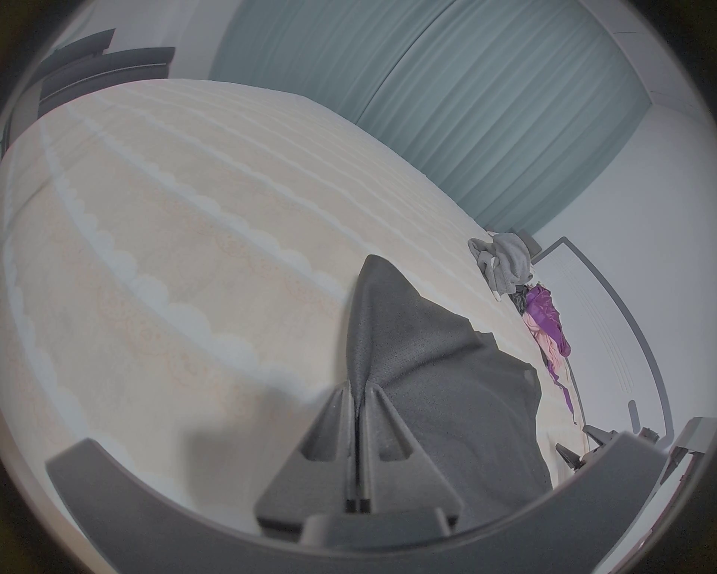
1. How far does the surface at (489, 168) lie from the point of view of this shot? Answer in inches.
Close to 43.7 inches.
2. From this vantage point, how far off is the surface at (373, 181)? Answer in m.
Looks like 0.352 metres.
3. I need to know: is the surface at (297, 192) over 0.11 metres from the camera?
Yes
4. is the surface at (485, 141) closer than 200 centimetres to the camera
Yes
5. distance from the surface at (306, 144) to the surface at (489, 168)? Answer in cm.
I get 146.7 centimetres.
